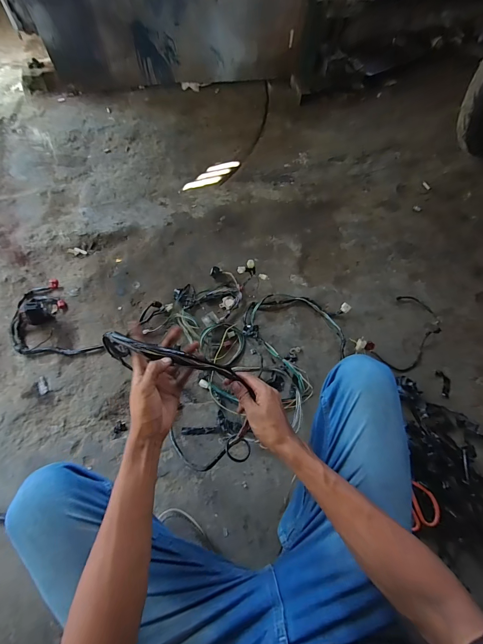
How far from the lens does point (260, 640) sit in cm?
38.9

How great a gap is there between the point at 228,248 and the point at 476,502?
985mm

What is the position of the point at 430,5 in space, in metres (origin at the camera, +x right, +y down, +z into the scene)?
(0.985, -1.651, 1.512)

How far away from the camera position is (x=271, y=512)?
68.9cm

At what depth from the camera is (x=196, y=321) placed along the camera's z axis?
0.919 metres

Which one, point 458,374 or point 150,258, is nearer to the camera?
point 458,374

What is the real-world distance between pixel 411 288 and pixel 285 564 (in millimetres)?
870

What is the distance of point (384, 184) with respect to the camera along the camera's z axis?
1.191m

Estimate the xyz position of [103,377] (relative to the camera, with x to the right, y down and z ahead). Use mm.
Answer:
(-402, 162, 846)

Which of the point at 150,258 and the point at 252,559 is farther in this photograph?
the point at 150,258

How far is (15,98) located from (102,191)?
85.0 cm

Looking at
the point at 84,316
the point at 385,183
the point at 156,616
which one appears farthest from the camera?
the point at 385,183

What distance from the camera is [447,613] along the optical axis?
1.071 feet

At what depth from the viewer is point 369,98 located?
1402 millimetres

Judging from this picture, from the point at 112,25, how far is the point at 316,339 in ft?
4.947

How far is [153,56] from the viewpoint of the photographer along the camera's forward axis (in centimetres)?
130.5

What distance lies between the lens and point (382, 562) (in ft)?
1.214

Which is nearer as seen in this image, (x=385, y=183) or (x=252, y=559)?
(x=252, y=559)

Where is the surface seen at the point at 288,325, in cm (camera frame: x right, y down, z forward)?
(14.7, 1.2, 91.1)

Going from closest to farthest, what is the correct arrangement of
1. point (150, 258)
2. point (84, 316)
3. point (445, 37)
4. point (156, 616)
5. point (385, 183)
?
point (156, 616)
point (84, 316)
point (150, 258)
point (385, 183)
point (445, 37)

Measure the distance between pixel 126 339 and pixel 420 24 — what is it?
229.5cm

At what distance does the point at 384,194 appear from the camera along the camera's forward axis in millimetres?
1174

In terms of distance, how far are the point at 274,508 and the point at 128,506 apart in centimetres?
43.0
